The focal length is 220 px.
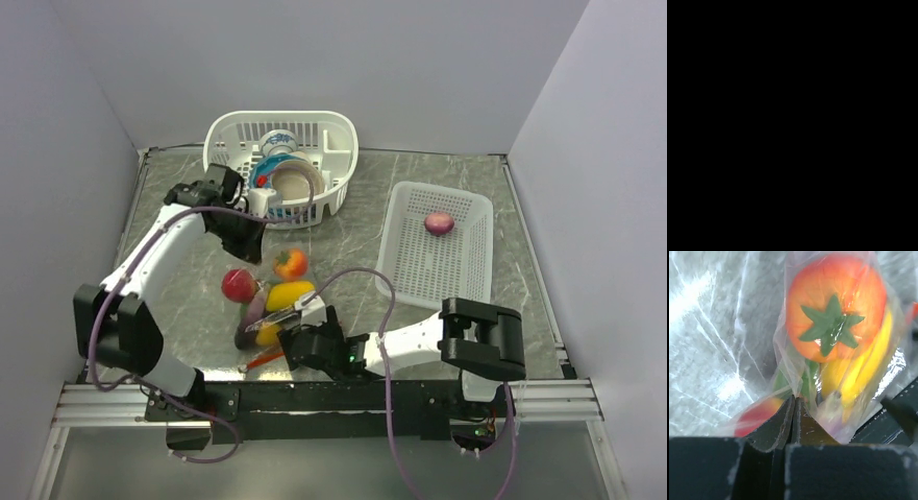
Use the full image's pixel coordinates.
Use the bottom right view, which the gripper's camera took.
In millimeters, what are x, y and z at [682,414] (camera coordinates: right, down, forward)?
(-148, 52, 298)

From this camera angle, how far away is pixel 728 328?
270mm

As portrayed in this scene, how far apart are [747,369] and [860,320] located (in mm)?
190

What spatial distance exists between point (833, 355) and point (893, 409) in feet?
0.59

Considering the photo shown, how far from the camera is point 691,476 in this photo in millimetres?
31

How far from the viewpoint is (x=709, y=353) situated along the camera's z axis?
27.6 centimetres

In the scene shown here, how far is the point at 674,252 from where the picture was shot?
230 millimetres

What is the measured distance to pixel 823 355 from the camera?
0.15m

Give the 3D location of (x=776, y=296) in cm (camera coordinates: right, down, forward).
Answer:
(-2.0, -9.6, 26.8)

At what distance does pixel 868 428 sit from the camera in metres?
0.39

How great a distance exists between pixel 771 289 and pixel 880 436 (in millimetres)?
316

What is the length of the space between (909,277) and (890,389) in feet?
0.58

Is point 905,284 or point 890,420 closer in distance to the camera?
point 905,284

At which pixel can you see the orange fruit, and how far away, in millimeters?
[834,307], 137 millimeters

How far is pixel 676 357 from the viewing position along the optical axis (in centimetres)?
26.9

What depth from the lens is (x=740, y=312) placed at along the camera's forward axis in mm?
266

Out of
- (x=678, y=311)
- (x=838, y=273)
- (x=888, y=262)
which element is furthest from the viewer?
(x=888, y=262)

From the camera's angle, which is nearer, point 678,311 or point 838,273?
point 838,273
